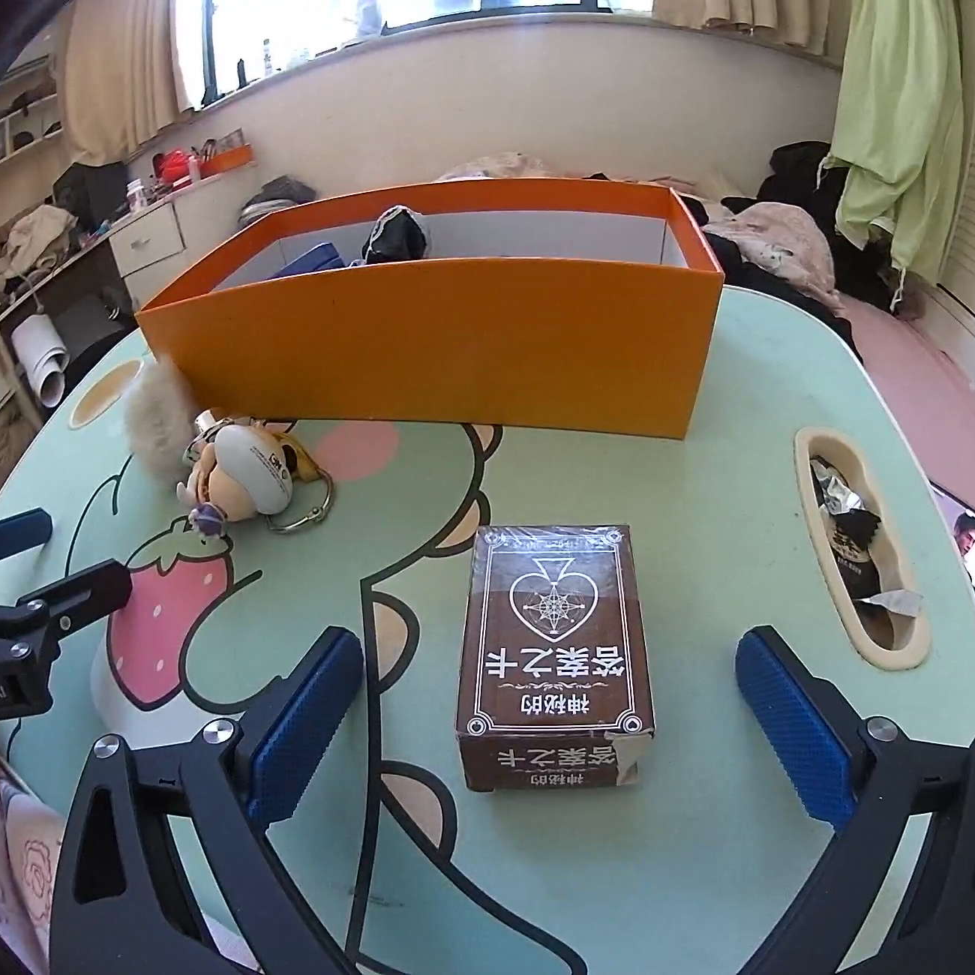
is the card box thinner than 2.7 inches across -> Yes.
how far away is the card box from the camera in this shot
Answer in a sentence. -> The card box sits about 3.6 inches away.
